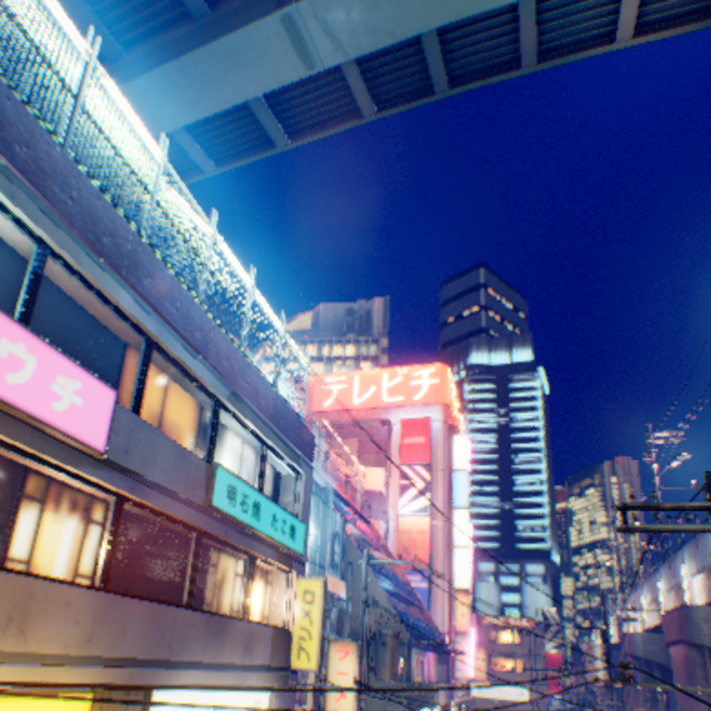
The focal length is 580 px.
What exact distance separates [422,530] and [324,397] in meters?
16.6

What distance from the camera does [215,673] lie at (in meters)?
11.0

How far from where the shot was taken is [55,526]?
8245 mm

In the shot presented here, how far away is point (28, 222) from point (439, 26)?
565 inches

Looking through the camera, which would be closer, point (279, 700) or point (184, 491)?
point (184, 491)

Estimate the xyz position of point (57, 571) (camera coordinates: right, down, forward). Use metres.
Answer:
(-4.62, 3.34, 8.13)

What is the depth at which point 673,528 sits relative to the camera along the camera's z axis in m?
11.0

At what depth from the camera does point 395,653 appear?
18.5 metres

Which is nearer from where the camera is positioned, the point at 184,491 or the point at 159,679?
the point at 159,679

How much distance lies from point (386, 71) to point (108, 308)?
15478 millimetres

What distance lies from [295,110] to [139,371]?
594 inches

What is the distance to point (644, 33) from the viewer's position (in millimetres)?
20550

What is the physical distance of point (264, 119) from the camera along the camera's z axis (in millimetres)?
22712

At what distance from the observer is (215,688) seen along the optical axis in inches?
171

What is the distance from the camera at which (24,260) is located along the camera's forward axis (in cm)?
857

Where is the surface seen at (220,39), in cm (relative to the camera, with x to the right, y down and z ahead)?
(-415, -919, 1865)

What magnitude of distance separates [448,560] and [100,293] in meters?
44.2

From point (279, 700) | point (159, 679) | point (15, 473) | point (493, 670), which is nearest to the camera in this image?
point (15, 473)

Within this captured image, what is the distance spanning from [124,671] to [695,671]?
72.9 ft

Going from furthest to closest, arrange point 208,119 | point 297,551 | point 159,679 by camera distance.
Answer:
point 208,119
point 297,551
point 159,679

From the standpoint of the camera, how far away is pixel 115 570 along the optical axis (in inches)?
373

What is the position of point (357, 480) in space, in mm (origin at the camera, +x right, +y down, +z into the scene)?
(-15, 10360, 46181)
